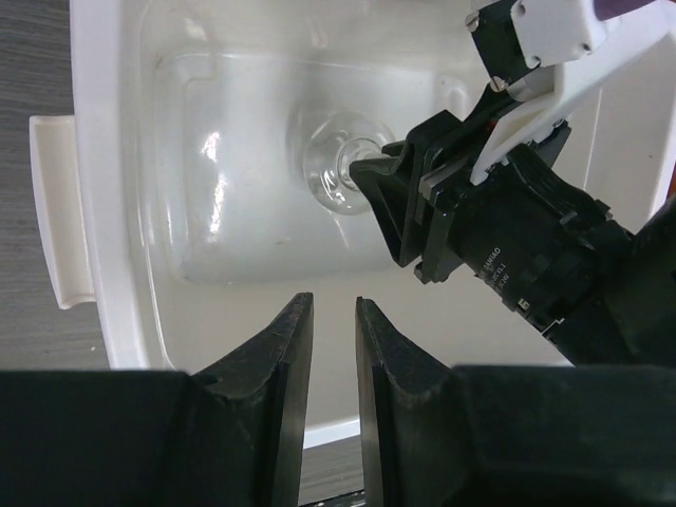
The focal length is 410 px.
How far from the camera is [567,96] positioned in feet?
0.443

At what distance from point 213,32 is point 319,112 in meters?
0.098

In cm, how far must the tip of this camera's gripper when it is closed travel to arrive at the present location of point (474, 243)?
7.7

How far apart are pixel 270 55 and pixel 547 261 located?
257 mm

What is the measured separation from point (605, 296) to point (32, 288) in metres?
0.352

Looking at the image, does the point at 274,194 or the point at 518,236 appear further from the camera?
the point at 274,194

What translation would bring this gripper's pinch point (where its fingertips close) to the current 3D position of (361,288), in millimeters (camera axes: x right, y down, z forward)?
(26, 16, 263)

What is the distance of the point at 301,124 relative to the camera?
0.341 m

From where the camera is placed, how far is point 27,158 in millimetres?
275

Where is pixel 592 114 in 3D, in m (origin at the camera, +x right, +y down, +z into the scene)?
(0.181, -0.101, 0.293)

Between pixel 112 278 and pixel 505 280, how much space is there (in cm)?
15.8

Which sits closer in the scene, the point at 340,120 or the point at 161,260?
the point at 161,260

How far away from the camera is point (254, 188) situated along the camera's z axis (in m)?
0.341

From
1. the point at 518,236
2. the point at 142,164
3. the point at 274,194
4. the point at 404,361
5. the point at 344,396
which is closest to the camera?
the point at 404,361

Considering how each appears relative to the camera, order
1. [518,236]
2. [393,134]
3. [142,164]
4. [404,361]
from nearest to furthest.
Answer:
[404,361] → [518,236] → [142,164] → [393,134]

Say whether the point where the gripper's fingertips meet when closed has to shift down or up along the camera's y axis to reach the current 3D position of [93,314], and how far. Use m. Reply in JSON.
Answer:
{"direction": "down", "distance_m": 0.029}

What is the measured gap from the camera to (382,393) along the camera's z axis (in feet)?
0.228

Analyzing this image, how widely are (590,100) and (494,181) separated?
0.607ft

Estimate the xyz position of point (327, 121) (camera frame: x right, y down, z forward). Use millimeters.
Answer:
(-9, -113, 349)

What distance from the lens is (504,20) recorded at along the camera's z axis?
126 millimetres

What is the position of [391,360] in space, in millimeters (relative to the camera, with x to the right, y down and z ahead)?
(11, 22, 86)

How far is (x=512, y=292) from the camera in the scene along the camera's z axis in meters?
0.179

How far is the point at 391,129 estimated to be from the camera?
0.374 metres

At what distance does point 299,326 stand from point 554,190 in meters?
0.125

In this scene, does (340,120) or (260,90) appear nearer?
(260,90)

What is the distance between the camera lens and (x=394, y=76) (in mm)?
361

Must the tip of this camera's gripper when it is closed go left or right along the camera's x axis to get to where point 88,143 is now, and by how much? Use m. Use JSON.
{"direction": "left", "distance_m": 0.081}
